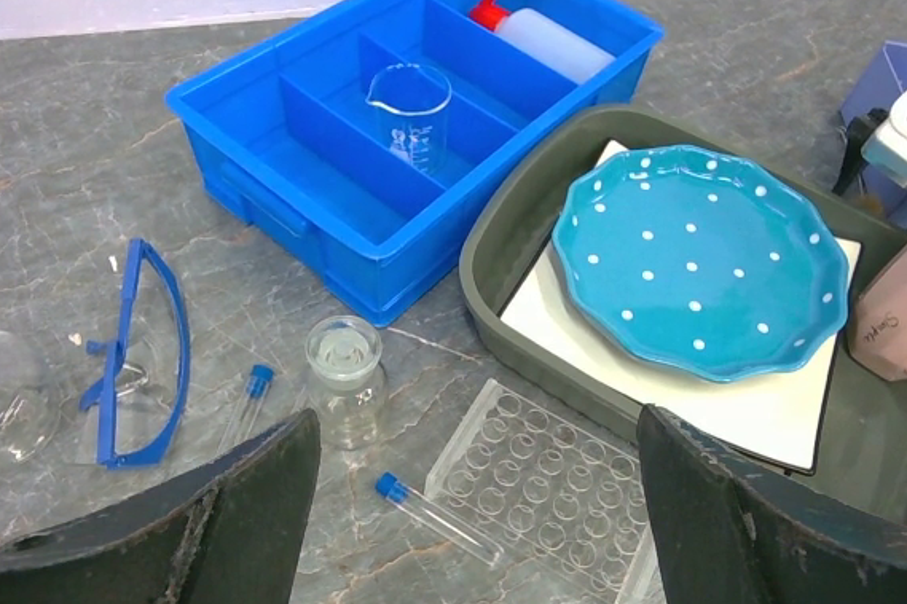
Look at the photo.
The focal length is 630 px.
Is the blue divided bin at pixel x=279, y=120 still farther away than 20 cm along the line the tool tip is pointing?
yep
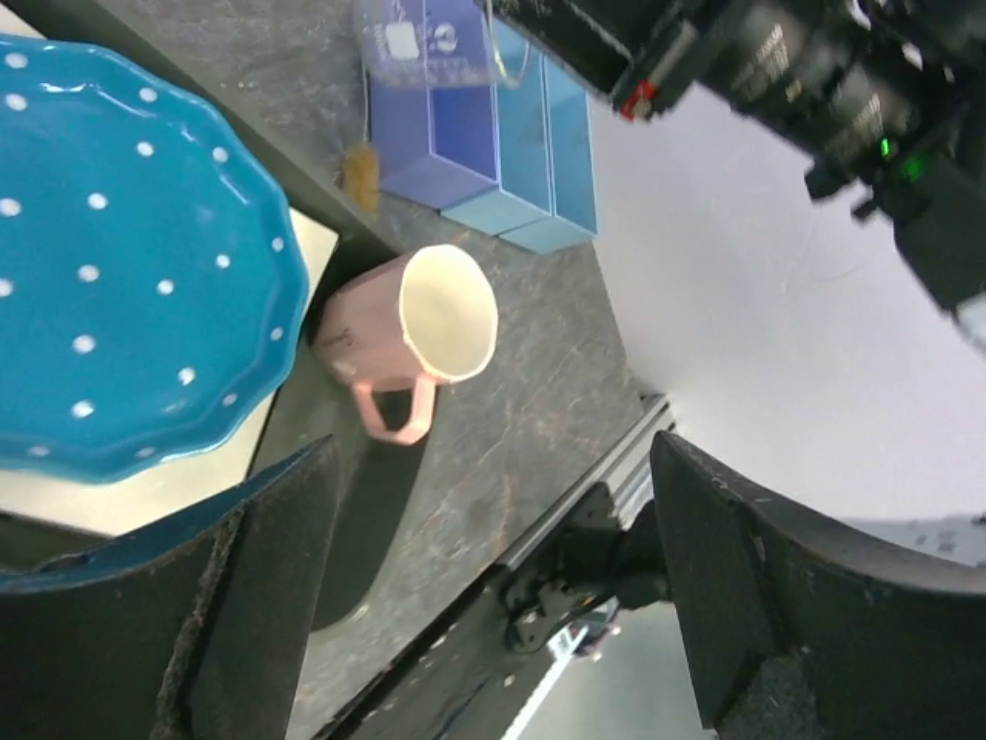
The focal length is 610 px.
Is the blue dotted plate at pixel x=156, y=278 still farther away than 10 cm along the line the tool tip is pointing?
yep
